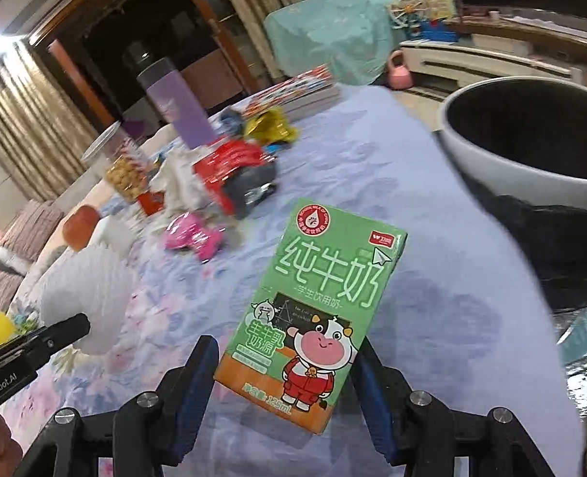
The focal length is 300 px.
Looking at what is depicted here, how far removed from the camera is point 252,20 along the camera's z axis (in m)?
1.965

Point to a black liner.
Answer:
(550, 146)

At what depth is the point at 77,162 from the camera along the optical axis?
7.000ft

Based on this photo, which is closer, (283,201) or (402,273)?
(402,273)

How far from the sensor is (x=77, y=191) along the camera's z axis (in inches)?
81.44

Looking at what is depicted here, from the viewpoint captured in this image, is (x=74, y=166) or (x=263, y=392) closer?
(x=263, y=392)

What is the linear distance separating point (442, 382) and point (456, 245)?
0.074 m

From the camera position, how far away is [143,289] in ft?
0.835

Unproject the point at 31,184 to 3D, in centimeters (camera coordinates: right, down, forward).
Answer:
(-251.0, -60.4, 200.9)

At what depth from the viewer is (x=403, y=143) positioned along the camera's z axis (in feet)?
0.751

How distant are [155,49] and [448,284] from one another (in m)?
3.755

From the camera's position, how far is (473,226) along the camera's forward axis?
146mm

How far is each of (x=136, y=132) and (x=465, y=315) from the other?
3459 mm

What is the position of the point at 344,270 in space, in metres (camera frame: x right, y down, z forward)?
(0.018, 0.011, 0.106)

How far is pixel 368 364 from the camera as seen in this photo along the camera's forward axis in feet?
0.295

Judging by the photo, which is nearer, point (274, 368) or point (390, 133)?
point (274, 368)

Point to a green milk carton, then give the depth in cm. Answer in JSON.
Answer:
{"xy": [318, 310], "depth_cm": 10.4}

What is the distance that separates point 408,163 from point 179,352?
210 millimetres

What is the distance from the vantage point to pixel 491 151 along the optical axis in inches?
9.97
